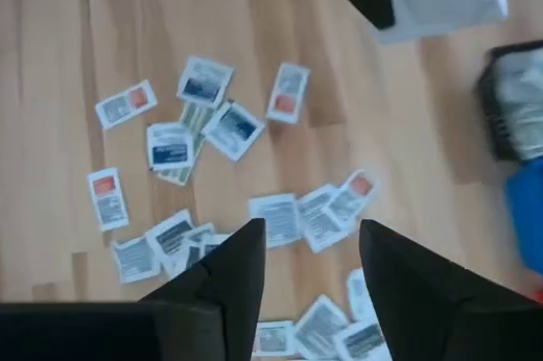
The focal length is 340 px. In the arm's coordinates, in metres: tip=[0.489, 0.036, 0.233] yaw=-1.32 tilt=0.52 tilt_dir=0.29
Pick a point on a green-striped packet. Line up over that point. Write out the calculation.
Green-striped packet: at (195, 116)
Going straight down, the gripper lands at: (298, 230)
Error right in the picture: about -0.108 m
Error up in the picture: about 0.119 m
Picture right, in the arm's axes = (cos(yaw), sin(yaw)) = (cos(-1.32), sin(-1.32)) = (0.248, -0.969)
Picture up, in the arm's axes = (-sin(yaw), cos(yaw)) = (0.969, 0.248)
Move = error right * picture right + error up * picture up = -0.108 * (0.248, -0.969) + 0.119 * (0.969, 0.248) = (0.089, 0.134) m
New position = tip + move = (0.489, 0.036) + (0.089, 0.134) = (0.578, 0.170) m
Distance to move = sqrt(0.089^2 + 0.134^2) = 0.161 m
Lined up before moving (within 0.02 m)? 0.161 >= 0.02, so no
